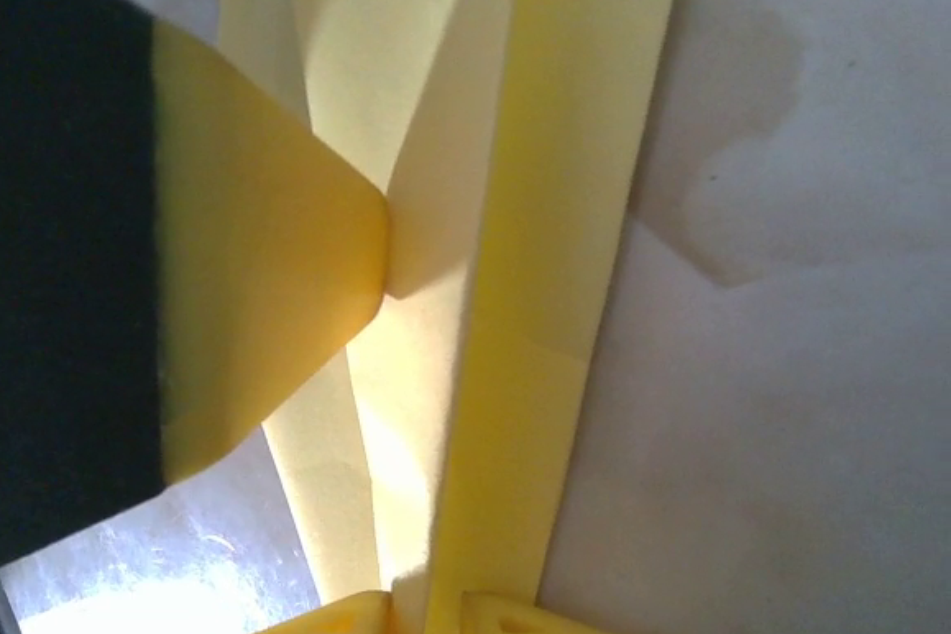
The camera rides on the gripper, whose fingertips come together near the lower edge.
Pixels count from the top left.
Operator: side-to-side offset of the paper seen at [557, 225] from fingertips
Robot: Right by 1.6 centimetres
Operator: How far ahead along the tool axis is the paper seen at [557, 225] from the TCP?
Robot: 1.0 centimetres
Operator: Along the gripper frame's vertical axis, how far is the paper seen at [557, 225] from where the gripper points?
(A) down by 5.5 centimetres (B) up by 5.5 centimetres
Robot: (B) up by 5.5 centimetres
